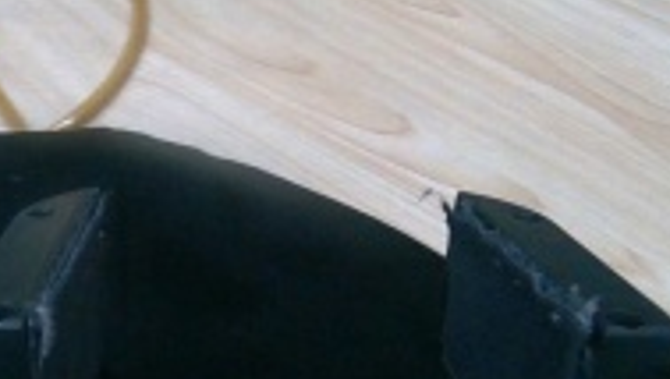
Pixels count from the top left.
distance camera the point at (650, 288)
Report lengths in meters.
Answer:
Its depth is about 0.258 m.
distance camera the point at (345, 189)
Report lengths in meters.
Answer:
Its depth is about 0.264 m.
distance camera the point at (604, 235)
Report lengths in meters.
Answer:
Its depth is about 0.268 m.
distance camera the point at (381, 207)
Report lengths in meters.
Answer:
Its depth is about 0.263 m.
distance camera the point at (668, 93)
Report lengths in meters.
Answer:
Its depth is about 0.310 m.
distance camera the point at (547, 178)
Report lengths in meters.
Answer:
Its depth is about 0.279 m.
